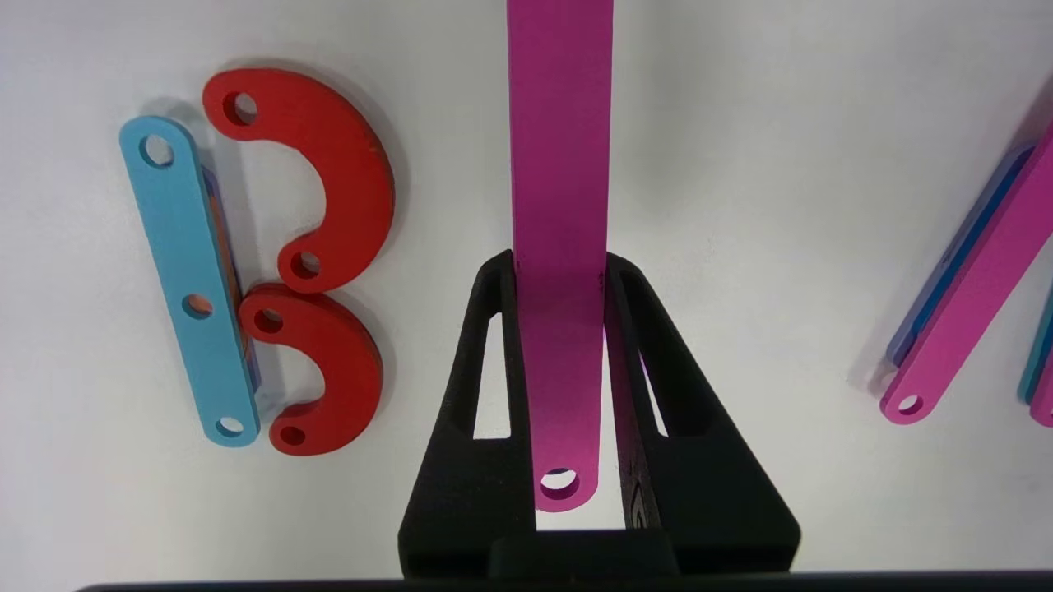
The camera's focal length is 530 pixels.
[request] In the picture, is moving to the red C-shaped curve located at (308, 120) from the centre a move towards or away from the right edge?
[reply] away from
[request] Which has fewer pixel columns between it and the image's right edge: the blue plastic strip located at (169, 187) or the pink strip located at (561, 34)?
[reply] the pink strip
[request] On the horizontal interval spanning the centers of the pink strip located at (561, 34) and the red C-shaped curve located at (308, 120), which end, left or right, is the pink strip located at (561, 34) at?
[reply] right
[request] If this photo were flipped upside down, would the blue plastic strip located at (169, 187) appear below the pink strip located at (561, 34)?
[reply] no
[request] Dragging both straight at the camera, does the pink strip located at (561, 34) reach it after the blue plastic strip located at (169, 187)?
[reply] no
